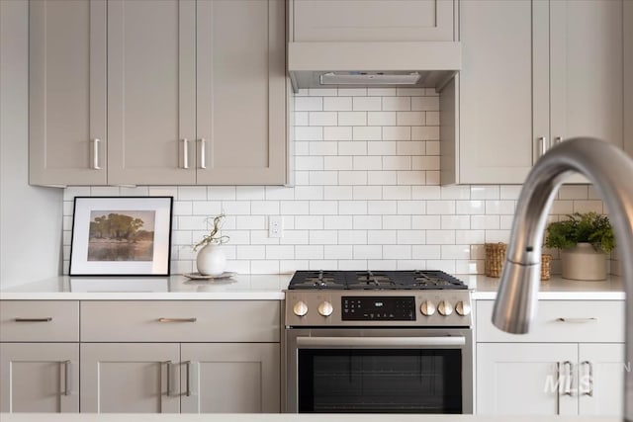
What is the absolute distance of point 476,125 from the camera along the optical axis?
2.48 meters

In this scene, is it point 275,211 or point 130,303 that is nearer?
point 130,303

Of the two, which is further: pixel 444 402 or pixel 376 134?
pixel 376 134

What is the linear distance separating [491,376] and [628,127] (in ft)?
4.37

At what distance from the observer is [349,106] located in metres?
2.86

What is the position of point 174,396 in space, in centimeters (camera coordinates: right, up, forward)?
(-61, -80, 224)

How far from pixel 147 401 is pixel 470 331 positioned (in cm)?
141

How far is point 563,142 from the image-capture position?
422 mm

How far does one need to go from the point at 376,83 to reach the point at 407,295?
1.11m

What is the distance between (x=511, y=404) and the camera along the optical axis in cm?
223

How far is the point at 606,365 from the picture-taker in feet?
7.27

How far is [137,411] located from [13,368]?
22.7 inches

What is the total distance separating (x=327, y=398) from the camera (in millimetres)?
2199

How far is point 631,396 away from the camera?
1.26ft

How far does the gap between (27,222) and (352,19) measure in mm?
1838

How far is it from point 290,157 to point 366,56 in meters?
0.60

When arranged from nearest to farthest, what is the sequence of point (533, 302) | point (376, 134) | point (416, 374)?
point (533, 302)
point (416, 374)
point (376, 134)

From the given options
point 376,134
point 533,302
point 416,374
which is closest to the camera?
point 533,302

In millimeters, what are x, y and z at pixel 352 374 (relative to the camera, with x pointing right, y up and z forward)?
(151, -683, 2188)

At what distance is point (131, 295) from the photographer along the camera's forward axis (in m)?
2.24

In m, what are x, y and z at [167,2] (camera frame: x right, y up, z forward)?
(-0.71, 1.00, 2.51)

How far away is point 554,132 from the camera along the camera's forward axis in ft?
8.10

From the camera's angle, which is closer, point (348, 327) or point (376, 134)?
point (348, 327)
